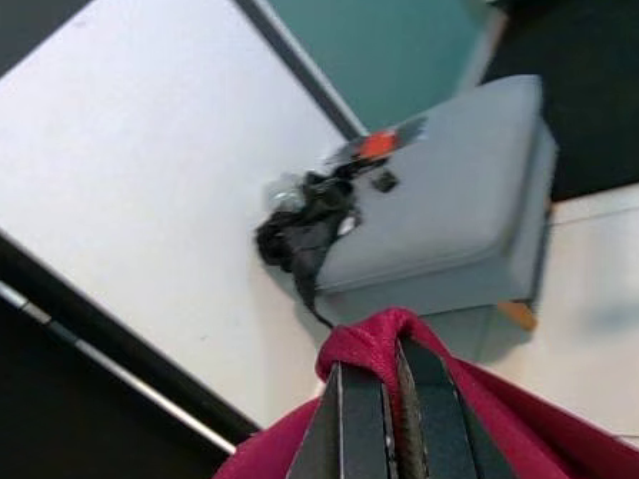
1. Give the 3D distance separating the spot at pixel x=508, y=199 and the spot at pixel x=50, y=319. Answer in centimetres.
90.2 cm or so.
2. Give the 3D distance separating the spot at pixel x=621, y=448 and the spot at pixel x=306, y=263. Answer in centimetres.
107.5 cm or so.
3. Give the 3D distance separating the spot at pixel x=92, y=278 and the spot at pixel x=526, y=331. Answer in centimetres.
86.4 cm or so.
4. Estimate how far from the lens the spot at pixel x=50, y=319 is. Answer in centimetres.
The spot at pixel x=50, y=319 sits about 114.4 cm away.
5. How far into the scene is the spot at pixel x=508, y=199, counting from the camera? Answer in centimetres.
Approximately 100.9 cm.
